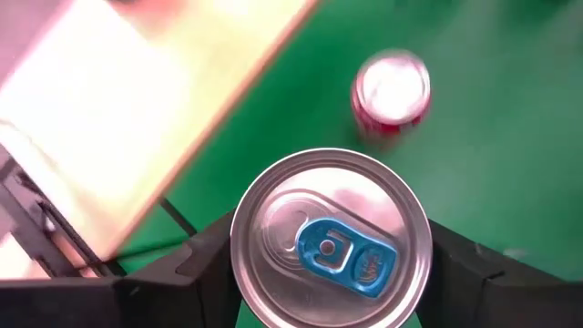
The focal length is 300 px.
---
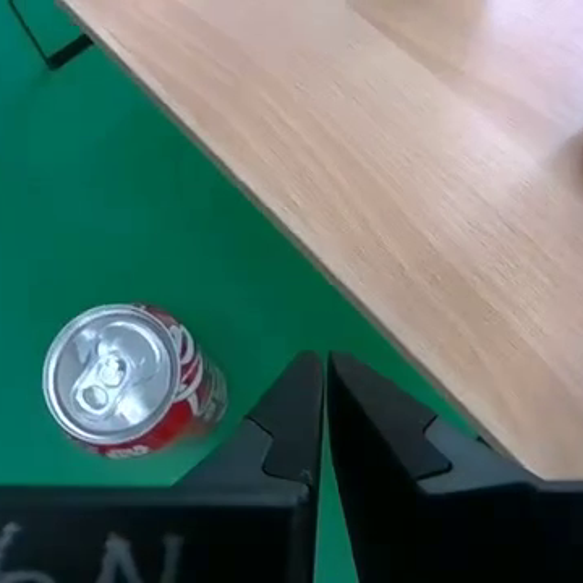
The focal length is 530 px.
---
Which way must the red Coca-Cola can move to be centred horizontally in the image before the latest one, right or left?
left

